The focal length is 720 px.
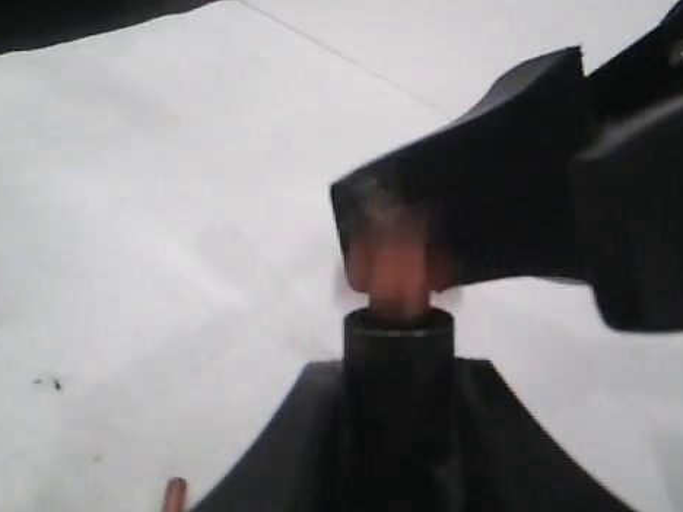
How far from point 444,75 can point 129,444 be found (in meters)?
0.46

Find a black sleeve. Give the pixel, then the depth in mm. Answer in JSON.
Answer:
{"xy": [396, 455], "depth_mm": 107}

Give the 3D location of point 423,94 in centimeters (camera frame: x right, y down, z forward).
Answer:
(8.2, -16.2, 70.8)

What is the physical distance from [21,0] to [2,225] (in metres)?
0.30

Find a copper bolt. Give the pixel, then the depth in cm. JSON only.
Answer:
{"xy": [393, 269], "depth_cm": 11.4}

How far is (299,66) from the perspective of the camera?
0.71m

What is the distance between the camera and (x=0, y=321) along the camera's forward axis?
1.305 ft

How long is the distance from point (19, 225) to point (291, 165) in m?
0.21

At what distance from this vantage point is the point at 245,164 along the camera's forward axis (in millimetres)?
564

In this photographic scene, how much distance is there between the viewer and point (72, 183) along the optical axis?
49.1 cm

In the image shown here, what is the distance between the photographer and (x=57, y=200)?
47.6cm

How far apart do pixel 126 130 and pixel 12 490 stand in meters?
0.29

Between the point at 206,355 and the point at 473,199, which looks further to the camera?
the point at 206,355

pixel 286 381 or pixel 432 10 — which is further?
pixel 432 10

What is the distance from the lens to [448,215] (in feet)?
0.43

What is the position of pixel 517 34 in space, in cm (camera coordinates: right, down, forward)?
(15.7, -19.9, 62.8)

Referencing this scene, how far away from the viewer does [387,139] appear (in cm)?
65.5

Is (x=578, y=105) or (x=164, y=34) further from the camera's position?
(x=164, y=34)

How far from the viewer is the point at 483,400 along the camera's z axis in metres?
0.10
